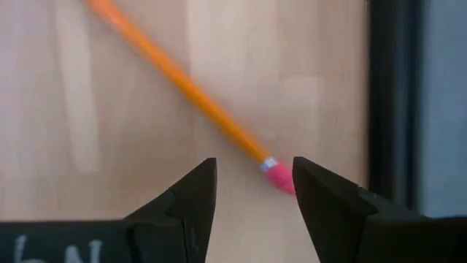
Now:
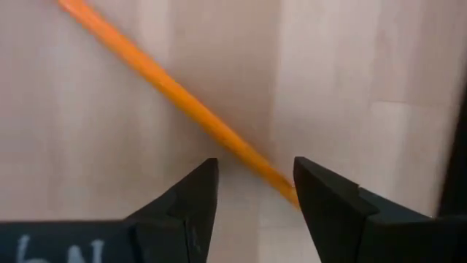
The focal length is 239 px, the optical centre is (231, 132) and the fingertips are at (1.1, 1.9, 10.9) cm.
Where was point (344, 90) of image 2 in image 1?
[258, 69]
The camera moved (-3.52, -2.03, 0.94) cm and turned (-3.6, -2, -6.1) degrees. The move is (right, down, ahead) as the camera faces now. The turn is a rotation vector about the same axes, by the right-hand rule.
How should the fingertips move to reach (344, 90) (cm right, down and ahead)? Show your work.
Match in image 1: (258, 69)
Lens distortion: small
Without the rotation = (258, 69) rotated by (3.6, 2, 6.1) degrees = (275, 56)
Disparity in x = 275 − 344 = -69 px
Pixels from centre = 275 − 231 = 44 px
Depth = (focal length × move right − pixels from centre × move ahead) / disparity = (239 × (-3.52) − 44 × 0.94) / (-69) = (-841.28 − 41.36) / (-69) = -882.64 / (-69) = 12.8 cm
Right of the camera = (x − centre x) × depth / focal length = (344 − 231) × 12.8 / 239 = 6.1 cm
Down from the camera = (y − centre y) × depth / focal length = (90 − 132) × 12.8 / 239 = -2.2 cm
Offset = (right, down, depth) − fingertips = (6.1, -2.2, 12.8) − (1.1, 1.9, 10.9) = (5.0, -4.1, 1.9) cm
Would the fingertips close on that exact spot? no
